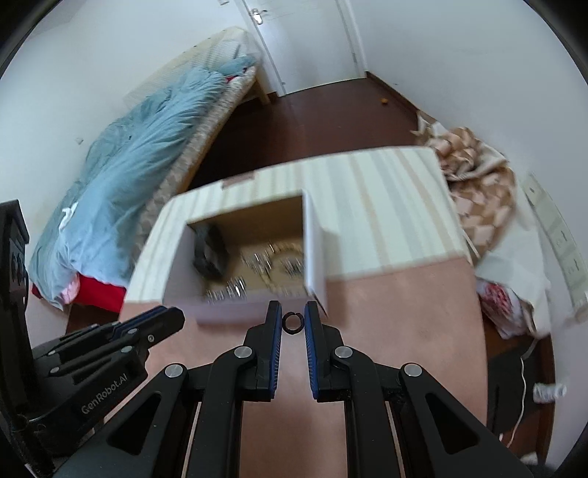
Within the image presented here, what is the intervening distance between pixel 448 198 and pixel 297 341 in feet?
0.944

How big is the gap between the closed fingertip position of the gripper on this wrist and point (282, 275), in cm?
15.1

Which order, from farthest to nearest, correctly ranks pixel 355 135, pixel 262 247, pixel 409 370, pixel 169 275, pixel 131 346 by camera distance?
1. pixel 355 135
2. pixel 262 247
3. pixel 169 275
4. pixel 131 346
5. pixel 409 370

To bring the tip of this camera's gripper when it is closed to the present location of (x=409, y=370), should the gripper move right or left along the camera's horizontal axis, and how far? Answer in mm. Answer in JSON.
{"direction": "right", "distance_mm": 39}

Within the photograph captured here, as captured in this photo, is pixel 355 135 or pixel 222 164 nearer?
pixel 355 135

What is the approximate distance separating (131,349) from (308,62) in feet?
8.109

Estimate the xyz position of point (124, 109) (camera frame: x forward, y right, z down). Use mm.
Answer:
(1599, -1838, -1542)

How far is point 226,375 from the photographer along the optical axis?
0.063 metres

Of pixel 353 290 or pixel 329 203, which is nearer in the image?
pixel 353 290

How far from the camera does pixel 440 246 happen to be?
23.2 centimetres

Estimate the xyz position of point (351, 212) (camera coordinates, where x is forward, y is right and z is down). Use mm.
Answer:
(301, 81, -51)

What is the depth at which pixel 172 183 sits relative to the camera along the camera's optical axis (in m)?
0.616

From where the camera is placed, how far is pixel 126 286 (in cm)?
44.3

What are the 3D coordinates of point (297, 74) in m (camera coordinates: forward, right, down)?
(1.777, 0.057, -1.763)

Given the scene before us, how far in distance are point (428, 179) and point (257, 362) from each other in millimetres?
343

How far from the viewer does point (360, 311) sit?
227mm

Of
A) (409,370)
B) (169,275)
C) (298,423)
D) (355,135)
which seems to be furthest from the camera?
(355,135)

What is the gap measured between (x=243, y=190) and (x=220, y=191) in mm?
62

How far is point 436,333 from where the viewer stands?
185 mm

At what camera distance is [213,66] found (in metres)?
1.482

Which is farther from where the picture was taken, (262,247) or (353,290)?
(262,247)

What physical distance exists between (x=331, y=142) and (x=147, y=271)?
1183 millimetres

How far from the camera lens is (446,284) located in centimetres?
20.7

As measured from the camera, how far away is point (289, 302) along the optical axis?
199 millimetres

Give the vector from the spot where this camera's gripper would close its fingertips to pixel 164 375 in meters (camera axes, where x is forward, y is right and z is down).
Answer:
(-0.071, -0.044, 0.005)

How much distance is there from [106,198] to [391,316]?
60.7 centimetres

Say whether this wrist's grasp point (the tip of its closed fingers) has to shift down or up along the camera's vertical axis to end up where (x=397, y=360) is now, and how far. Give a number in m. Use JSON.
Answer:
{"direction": "down", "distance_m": 0.072}
